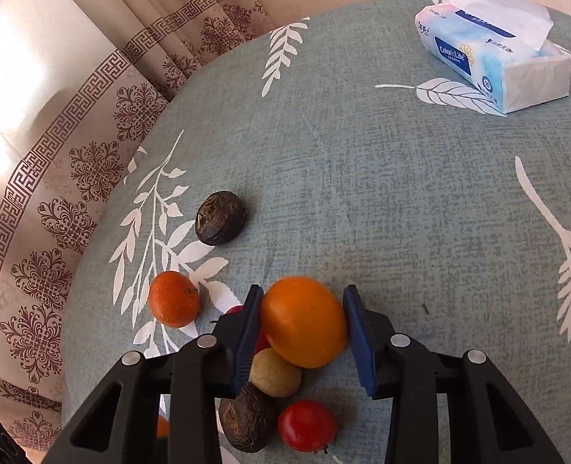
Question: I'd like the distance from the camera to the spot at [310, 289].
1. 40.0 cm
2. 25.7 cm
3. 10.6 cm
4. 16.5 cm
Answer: 3.

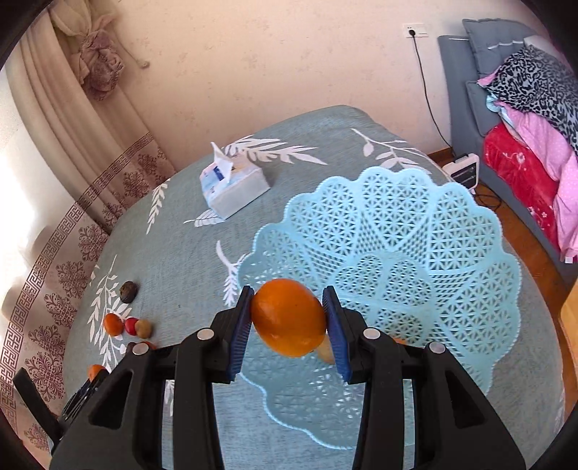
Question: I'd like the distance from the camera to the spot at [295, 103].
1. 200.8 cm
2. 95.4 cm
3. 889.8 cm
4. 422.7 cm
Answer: 2.

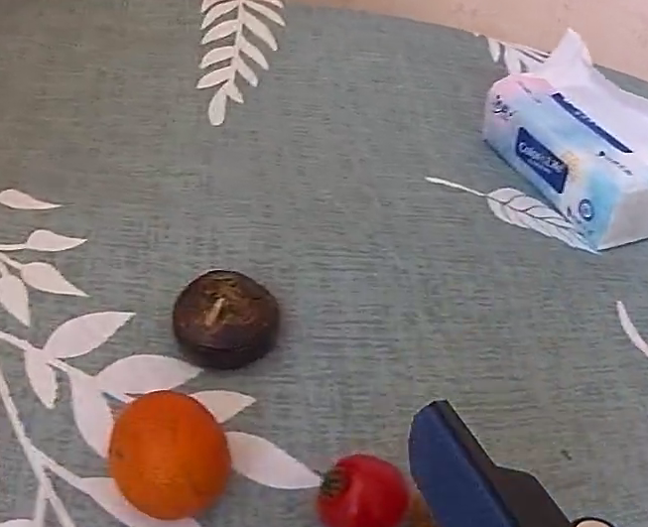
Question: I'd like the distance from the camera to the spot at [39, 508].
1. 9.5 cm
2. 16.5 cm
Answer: 2.

